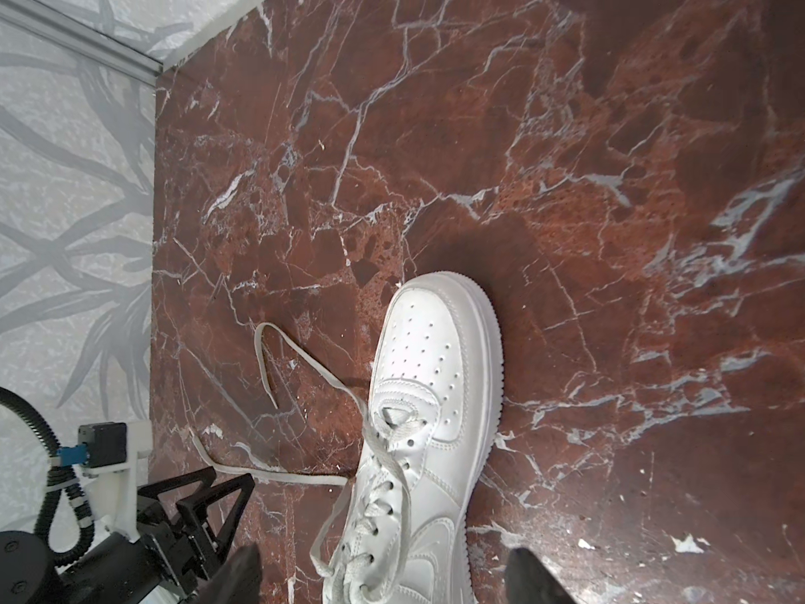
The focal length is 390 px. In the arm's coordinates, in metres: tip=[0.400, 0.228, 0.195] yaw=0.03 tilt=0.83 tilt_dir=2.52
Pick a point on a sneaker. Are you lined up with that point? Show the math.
Sneaker: pixel (397, 579)
Going straight down, the gripper lands at: (572, 431)
Error right in the picture ≈ -0.067 m
Error up in the picture ≈ -0.072 m
Picture right, in the arm's axes = (cos(yaw), sin(yaw)) = (cos(0.03), sin(0.03)) = (1.000, 0.030)
Picture up, in the arm's axes = (-sin(yaw), cos(yaw)) = (-0.030, 1.000)
Move = error right × picture right + error up × picture up = -0.067 × (1.000, 0.030) + (-0.072) × (-0.030, 1.000) = (-0.065, -0.074) m
Target = tip + move = (0.400, 0.228) + (-0.065, -0.074) = (0.335, 0.154) m
Length of the move = √((-0.065)² + (-0.074)²) = 0.098 m
Lined up (within 0.02 m)? 0.098 ≥ 0.02, so no
